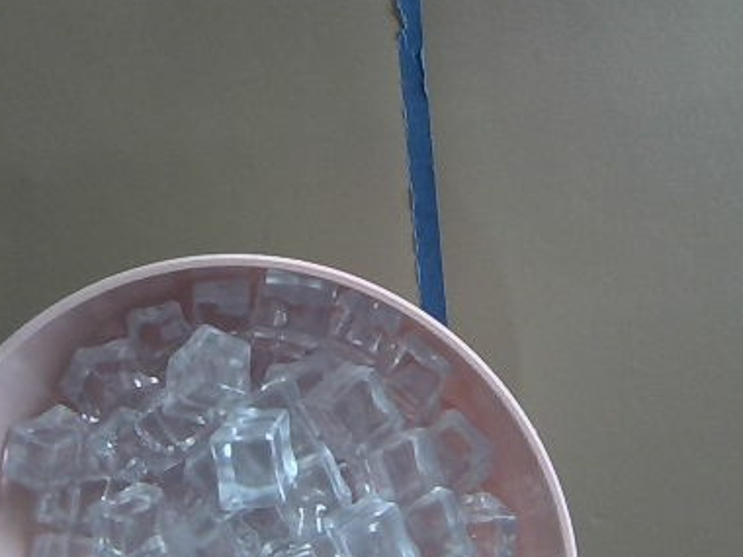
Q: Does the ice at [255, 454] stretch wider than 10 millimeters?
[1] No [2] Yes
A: 2
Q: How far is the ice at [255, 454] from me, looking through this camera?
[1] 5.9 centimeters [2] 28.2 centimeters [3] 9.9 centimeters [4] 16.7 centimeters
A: 2
